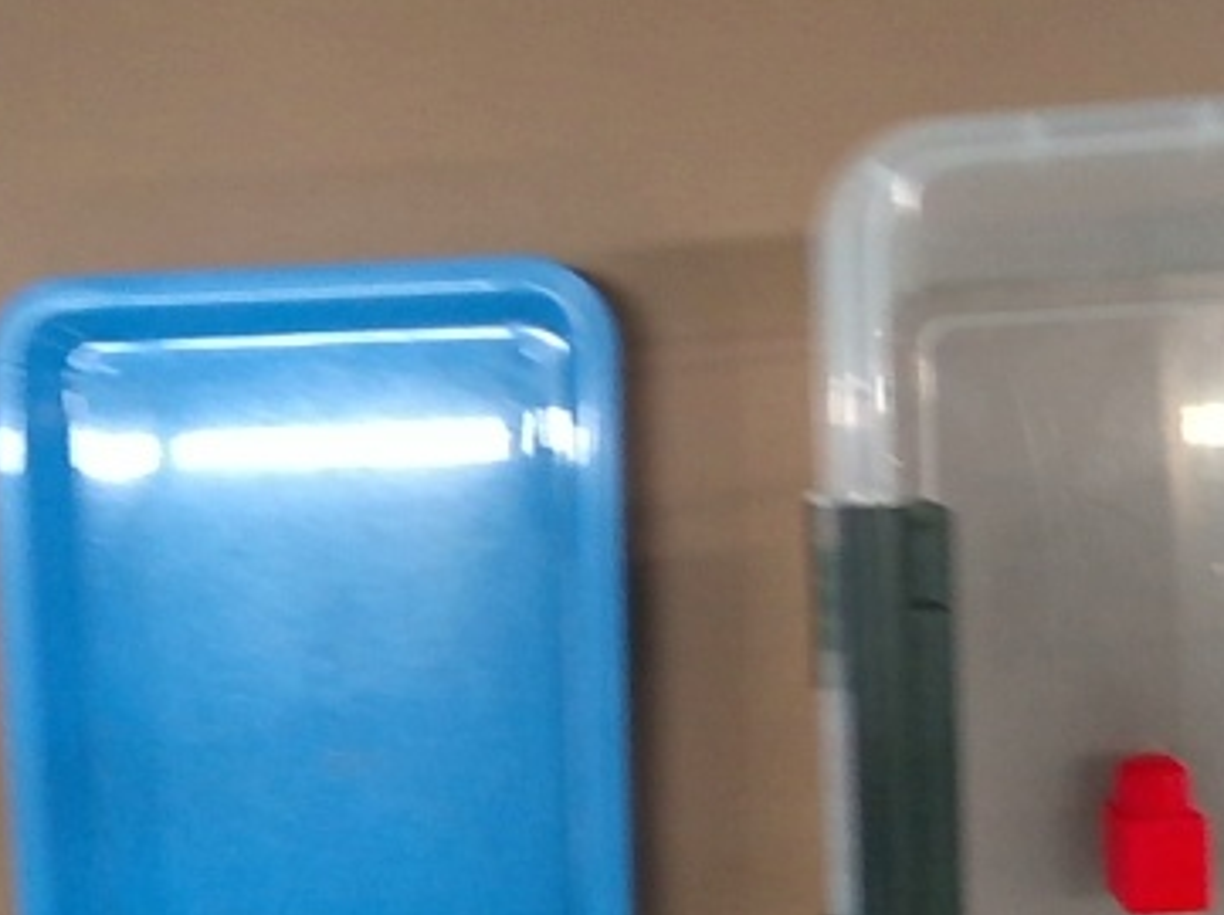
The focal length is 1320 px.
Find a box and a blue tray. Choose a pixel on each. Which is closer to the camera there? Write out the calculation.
Box: at (873, 225), depth ~ 36.4 cm
Blue tray: at (313, 665), depth ~ 56.9 cm
Comparison: 36.4 < 56.9
Answer: box
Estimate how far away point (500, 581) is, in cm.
55.6
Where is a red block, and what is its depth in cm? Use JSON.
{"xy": [1157, 835], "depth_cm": 49.4}
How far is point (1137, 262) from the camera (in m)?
0.506
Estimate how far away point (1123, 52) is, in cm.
50.9
